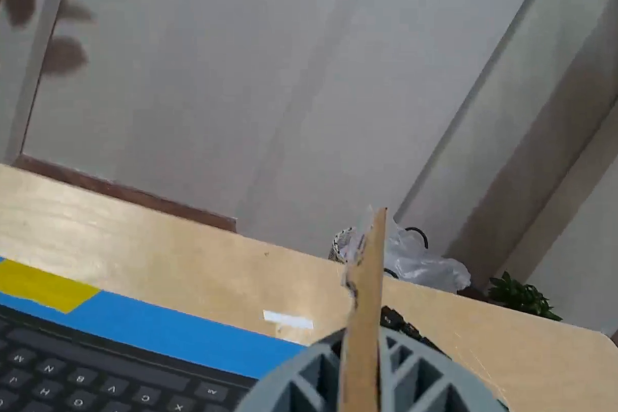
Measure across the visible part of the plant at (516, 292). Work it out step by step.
Physical size: about 27.7 cm
Endpoints: (490, 283), (551, 306)
Apparent size = sqrt((551 - 490)^2 + (306 - 283)^2) = 65 px
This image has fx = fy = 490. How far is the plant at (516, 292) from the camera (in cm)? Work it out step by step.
Distance from the camera = focal length * physical size / apparent size = 490 * 27.7 / 65 = 208.8 cm
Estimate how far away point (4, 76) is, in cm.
129.1
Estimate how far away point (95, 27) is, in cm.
147.2
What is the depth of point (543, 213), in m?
2.318
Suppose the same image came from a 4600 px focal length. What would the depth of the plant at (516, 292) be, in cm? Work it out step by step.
Distance from the camera = focal length * physical size / apparent size = 4600 * 27.7 / 65 = 1960.3 cm
